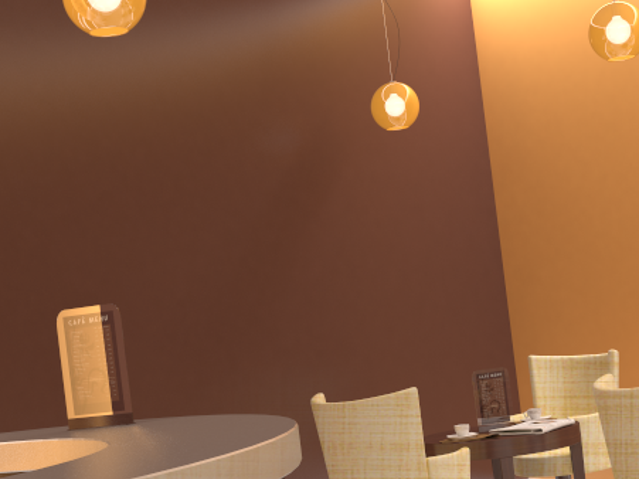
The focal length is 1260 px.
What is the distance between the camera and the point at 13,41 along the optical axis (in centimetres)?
655

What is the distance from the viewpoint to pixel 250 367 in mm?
7450

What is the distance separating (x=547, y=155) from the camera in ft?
27.9

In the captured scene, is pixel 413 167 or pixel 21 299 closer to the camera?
pixel 21 299

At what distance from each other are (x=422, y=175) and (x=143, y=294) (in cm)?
242

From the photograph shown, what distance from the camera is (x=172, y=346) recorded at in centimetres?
707

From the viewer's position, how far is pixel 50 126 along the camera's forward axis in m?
6.66

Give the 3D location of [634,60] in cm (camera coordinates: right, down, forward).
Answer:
(197, -112, 785)

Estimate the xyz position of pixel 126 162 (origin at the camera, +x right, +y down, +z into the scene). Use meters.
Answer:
(-1.06, -0.42, 7.02)

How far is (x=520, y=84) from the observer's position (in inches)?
341

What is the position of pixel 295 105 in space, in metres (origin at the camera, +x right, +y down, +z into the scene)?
(-0.15, -0.84, 7.96)

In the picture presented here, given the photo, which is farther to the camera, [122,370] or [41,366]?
[41,366]

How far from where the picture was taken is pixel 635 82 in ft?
25.8

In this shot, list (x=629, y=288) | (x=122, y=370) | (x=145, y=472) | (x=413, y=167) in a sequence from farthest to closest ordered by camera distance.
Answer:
1. (x=413, y=167)
2. (x=629, y=288)
3. (x=122, y=370)
4. (x=145, y=472)

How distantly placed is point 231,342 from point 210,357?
0.62ft

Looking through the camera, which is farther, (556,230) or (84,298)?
(556,230)

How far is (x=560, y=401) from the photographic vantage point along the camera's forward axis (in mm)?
7606

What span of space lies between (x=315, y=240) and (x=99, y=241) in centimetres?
160

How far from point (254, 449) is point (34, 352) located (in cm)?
376

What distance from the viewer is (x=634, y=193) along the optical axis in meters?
7.90

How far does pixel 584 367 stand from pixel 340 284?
5.33 feet

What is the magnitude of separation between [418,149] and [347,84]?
70 centimetres

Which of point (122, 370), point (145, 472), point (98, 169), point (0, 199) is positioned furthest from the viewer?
point (98, 169)
